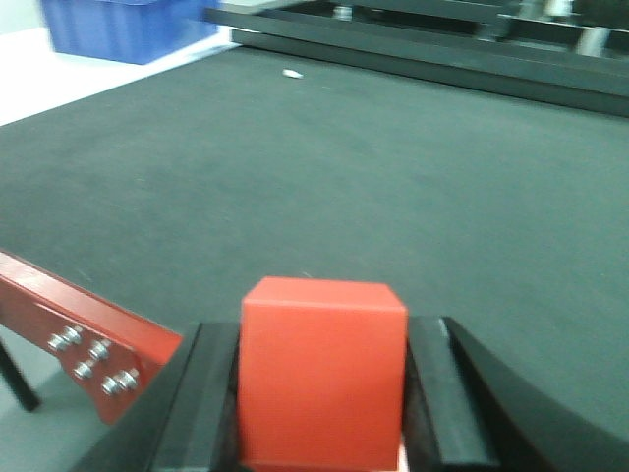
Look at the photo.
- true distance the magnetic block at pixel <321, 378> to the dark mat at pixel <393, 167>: 0.663 meters
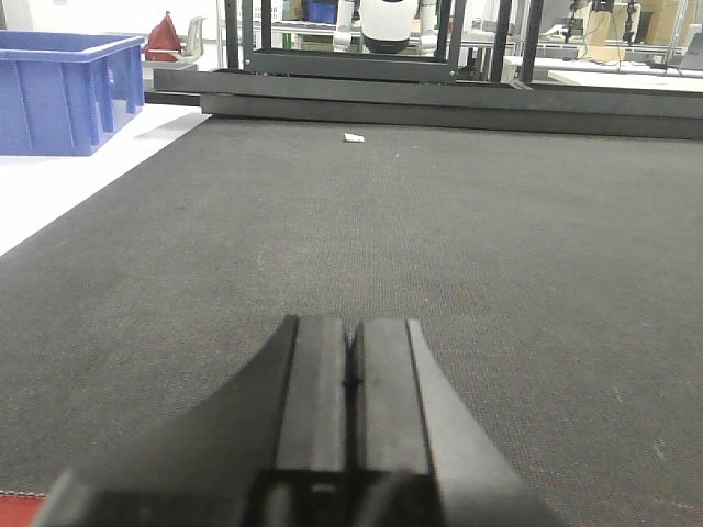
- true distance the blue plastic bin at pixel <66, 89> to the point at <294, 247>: 0.562 meters
